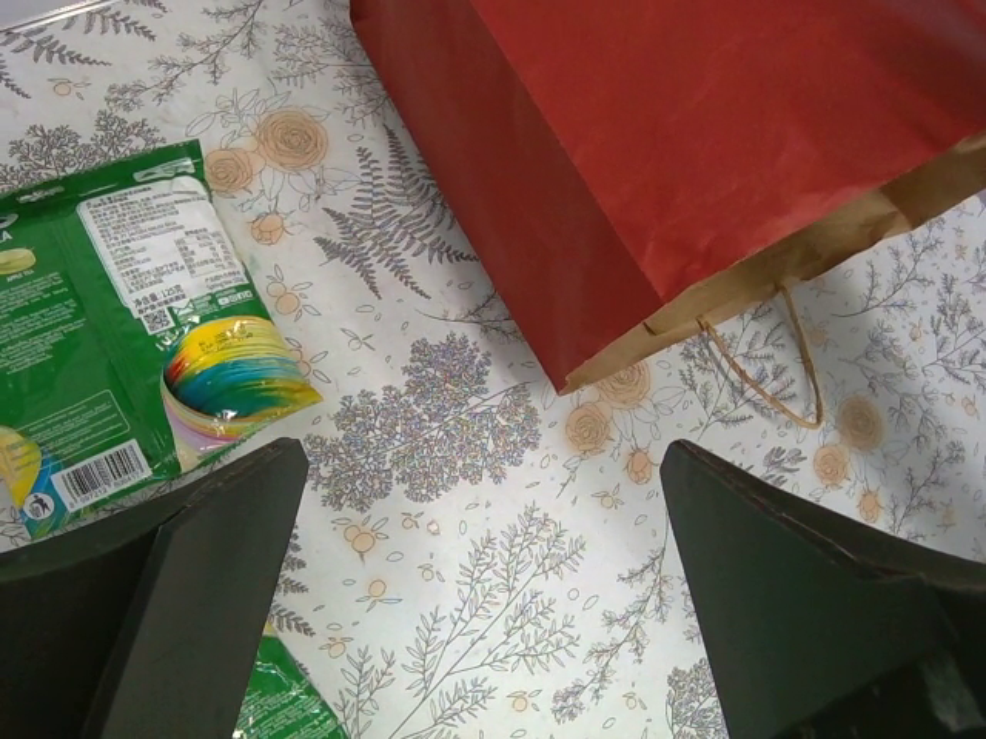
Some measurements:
To center on the bag at (644, 162), the arm must translate right.
The twine handle lies to the gripper's right.
The lateral correction needed for the green packet at (145, 357) is to the left.
Depth-wise, along the approach, the green packet at (145, 357) lies in front of the fingers by 4.0 inches.
